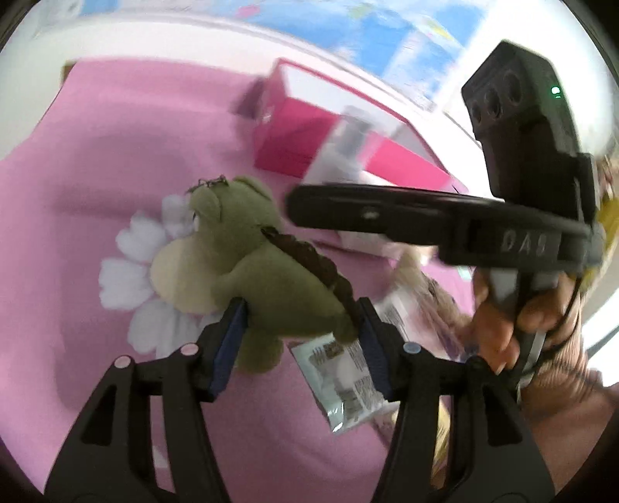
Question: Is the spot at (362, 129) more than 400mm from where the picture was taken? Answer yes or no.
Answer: No

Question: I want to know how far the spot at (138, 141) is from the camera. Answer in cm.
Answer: 20.2cm

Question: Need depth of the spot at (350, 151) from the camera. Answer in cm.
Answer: 18.7cm

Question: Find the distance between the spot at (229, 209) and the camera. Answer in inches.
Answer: 4.8in

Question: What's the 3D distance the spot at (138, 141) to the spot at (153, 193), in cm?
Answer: 9.5cm

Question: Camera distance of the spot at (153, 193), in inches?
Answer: 6.8in

